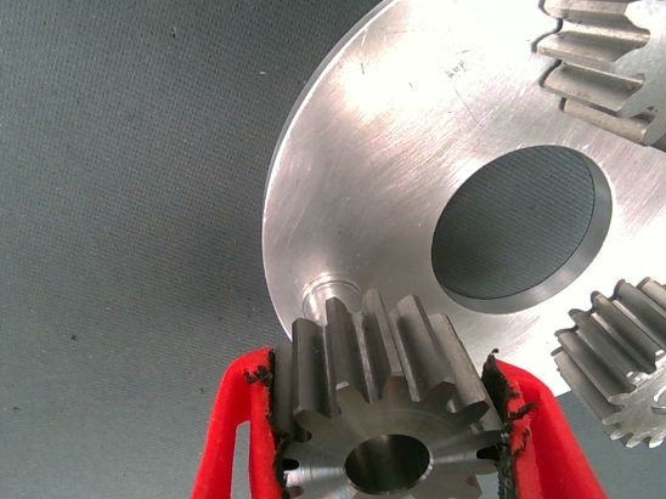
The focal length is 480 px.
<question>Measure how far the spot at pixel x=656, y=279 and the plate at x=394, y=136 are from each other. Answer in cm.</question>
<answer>roughly 10 cm</answer>
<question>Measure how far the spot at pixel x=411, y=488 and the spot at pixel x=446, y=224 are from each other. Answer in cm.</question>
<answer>roughly 7 cm</answer>
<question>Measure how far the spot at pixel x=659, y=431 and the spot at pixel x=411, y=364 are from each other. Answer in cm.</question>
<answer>roughly 10 cm</answer>
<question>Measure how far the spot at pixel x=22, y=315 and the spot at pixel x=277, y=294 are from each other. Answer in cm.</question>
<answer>roughly 7 cm</answer>
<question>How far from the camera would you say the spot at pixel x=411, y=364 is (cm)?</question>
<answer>I'd estimate 8 cm.</answer>
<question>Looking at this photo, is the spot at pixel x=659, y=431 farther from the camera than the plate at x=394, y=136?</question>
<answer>Yes.</answer>
